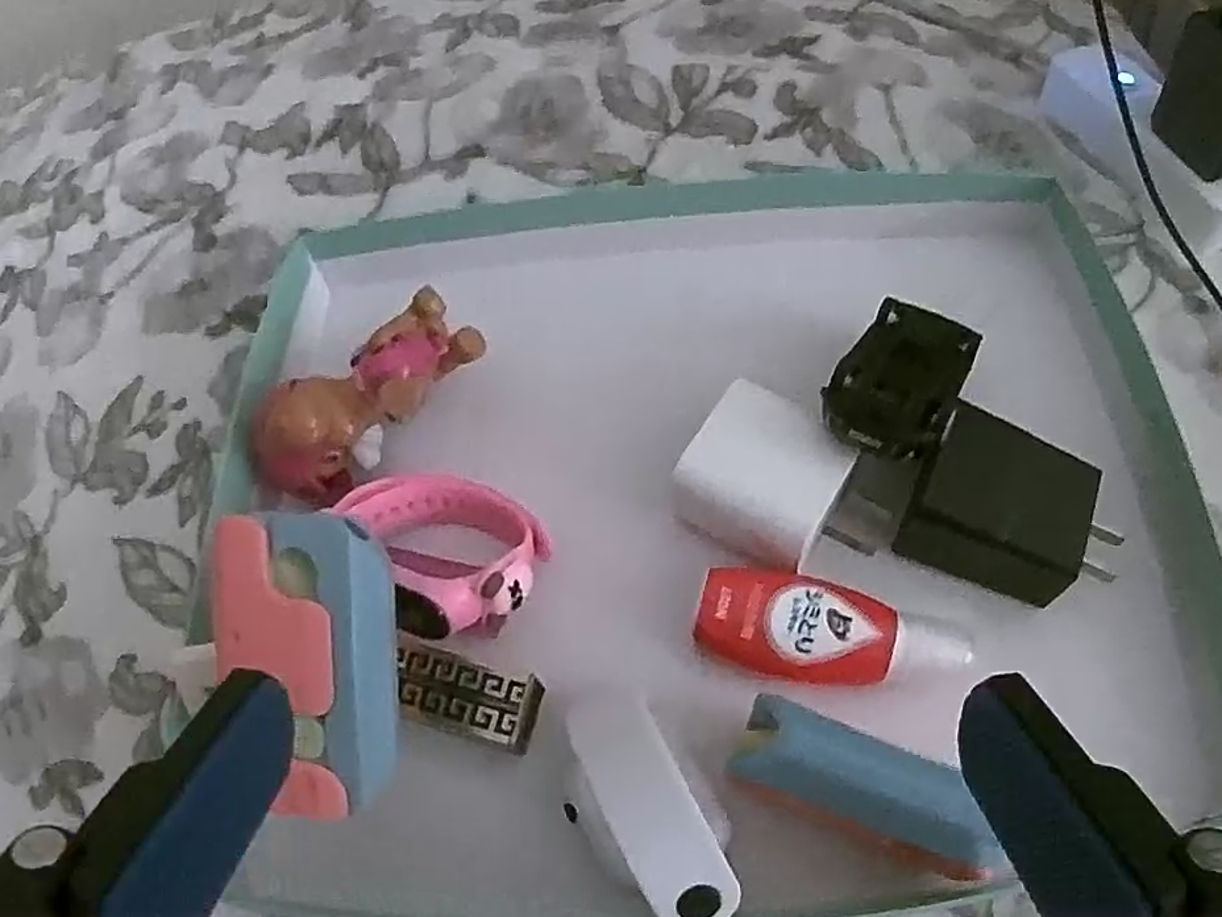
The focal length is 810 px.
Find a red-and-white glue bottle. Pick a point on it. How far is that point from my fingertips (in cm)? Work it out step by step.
Where the fingertips would meet: pixel (626, 663), depth ≈ 12.9 cm
Red-and-white glue bottle: pixel (790, 626), depth ≈ 19.8 cm
Forward = object depth - fingertip depth = 19.8 - 12.9 = 6.9 cm
Right of the fingertips ≈ 4.2 cm
Down from the fingertips ≈ 1.1 cm
Straight-line distance = √(forward² + right² + down²) = √(6.9² + 4.2² + 1.1²) = 8.2 cm
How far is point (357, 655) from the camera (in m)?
0.165
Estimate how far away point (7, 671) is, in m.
0.236
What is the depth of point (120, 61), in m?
0.486
